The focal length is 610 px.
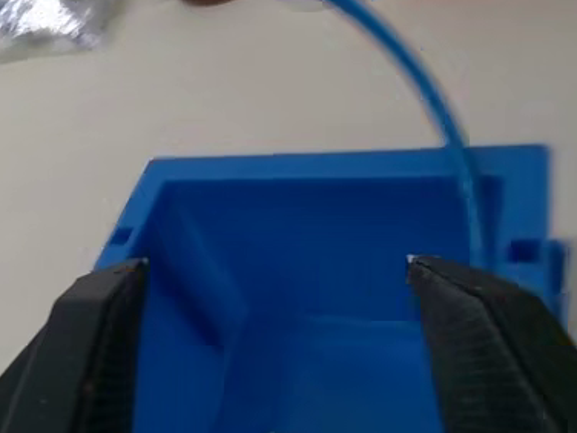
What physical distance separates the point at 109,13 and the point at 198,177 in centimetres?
34.1

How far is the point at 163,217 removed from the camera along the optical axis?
0.640 feet

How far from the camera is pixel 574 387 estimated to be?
6.8 centimetres

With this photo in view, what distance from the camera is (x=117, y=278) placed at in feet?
0.27

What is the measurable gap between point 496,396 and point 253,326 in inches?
6.70

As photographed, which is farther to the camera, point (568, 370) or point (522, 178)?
point (522, 178)

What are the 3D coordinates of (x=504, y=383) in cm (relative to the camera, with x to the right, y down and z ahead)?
(2.4, 1.9, 7.2)

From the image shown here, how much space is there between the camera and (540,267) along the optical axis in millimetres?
140

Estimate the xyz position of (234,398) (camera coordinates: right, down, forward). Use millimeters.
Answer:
(-20, 67, 223)

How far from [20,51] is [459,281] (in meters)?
0.49

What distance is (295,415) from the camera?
21.3 centimetres

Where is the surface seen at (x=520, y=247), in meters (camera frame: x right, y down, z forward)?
(0.053, 0.007, 0.146)

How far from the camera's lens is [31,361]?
0.07 metres

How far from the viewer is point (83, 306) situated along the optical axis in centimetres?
7.4

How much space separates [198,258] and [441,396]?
13.1cm

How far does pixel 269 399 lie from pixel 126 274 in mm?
146

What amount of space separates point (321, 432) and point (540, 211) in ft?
0.35

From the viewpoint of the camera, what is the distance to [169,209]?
0.20m

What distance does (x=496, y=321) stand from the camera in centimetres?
7.6
